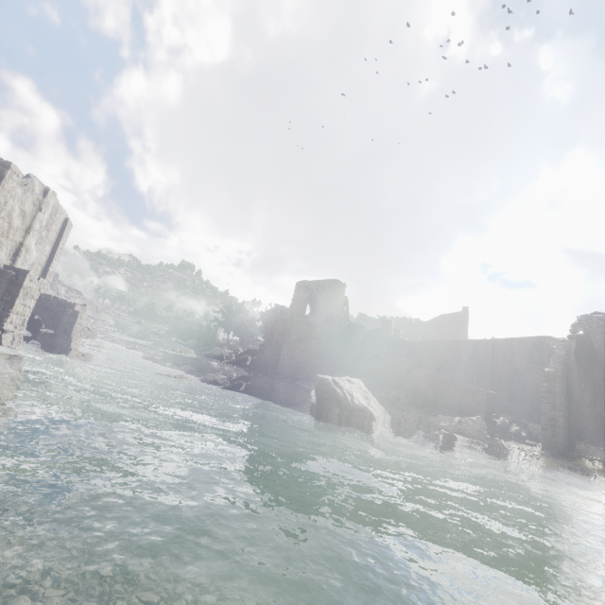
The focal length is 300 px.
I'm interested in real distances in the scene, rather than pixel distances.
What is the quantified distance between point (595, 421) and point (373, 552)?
17441 mm

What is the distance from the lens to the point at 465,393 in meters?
19.5

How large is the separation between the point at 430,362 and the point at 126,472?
33292mm

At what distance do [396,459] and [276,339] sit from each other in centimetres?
2512

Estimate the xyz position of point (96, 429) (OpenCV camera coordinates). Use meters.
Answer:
(-4.07, 2.52, 5.99)

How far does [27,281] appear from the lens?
1553 cm

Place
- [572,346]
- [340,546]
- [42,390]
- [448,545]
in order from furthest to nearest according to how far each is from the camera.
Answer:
[572,346] > [42,390] > [448,545] > [340,546]

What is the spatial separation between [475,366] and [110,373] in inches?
1174

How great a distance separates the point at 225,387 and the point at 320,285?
15.1 metres

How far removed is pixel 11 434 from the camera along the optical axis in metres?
6.27

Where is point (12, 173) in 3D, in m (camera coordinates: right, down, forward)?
(-15.88, -7.07, 16.58)

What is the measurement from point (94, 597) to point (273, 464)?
25.6 feet

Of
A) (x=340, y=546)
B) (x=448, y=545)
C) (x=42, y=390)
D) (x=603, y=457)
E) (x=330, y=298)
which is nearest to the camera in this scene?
(x=340, y=546)

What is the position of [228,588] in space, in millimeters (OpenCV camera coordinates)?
(-995, 3833, 4055)

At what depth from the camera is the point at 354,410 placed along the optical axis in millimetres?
14211

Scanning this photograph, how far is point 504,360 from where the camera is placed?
90.3 feet

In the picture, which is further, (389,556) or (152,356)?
(152,356)

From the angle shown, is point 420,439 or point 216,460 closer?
point 216,460

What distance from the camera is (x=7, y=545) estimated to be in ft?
11.6

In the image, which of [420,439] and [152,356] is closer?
[420,439]

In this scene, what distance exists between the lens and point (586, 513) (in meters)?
9.50

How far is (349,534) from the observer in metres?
6.77

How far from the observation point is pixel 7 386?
6.67m
